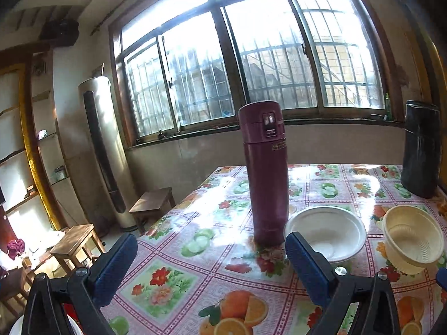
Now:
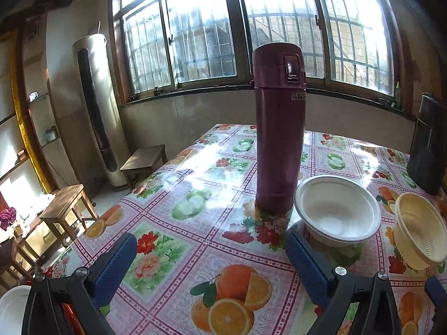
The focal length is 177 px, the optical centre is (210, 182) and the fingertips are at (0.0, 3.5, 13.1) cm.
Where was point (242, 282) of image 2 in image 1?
[242, 304]
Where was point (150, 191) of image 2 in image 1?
[161, 233]
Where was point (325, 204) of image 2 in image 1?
[316, 232]
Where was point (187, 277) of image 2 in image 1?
[196, 303]
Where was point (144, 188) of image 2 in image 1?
[155, 230]
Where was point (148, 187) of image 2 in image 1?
[159, 230]
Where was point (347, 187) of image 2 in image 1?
[336, 214]
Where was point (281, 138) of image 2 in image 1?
[268, 183]
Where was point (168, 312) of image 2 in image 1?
[179, 331]
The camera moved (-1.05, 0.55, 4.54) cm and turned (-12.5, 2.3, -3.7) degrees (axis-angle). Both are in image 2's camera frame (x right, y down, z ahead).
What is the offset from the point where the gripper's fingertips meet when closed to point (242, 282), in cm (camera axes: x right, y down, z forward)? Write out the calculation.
In image 1: (242, 304)
Lens distortion: too large to triangulate
Depth by eye ≈ 16.5 cm
Right of the camera ≈ 3.4 cm
Down from the camera ≈ 10.8 cm
From the fingertips = (right, down, depth) - fingertips = (3.4, 10.8, 16.5) - (0.0, 3.5, 13.1) = (3.4, 7.3, 3.4) cm
Between the fingers? no
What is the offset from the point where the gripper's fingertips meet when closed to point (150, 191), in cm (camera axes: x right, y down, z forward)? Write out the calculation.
In image 1: (161, 233)
Lens distortion: small
Corrected for the turn = (161, 233) rotated by (12.5, -2.3, 3.7) degrees = (153, 190)
Parallax in x = 153 - 150 = 3 px, too small to triangulate
Depth by eye ≈ 31.4 cm
Right of the camera ≈ -11.1 cm
Down from the camera ≈ 1.8 cm
From the fingertips = (right, down, depth) - fingertips = (-11.1, 1.8, 31.4) - (0.0, 3.5, 13.1) = (-11.1, -1.7, 18.3) cm
Between the fingers? no
